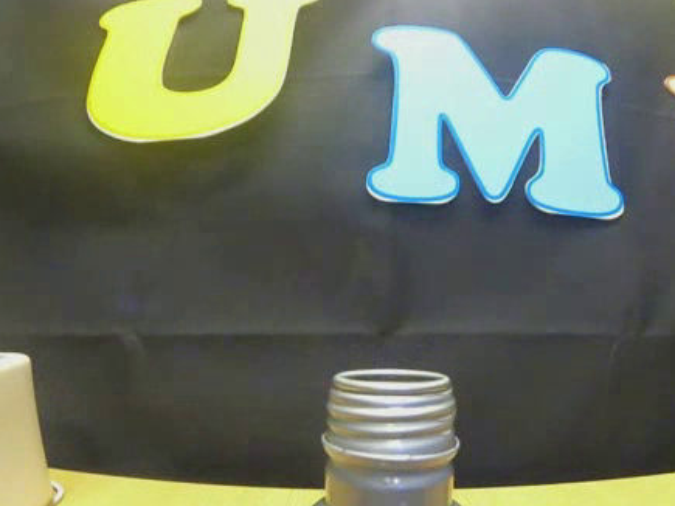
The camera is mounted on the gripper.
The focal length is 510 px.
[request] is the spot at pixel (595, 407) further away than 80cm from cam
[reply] No
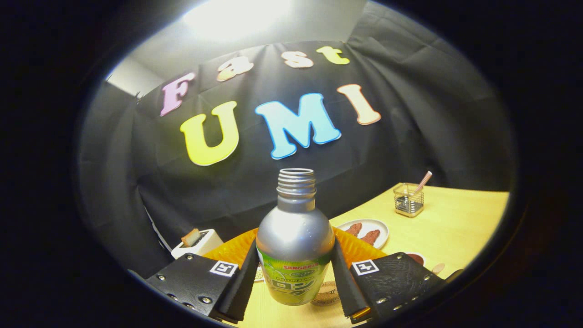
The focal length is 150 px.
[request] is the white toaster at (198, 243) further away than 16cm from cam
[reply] Yes
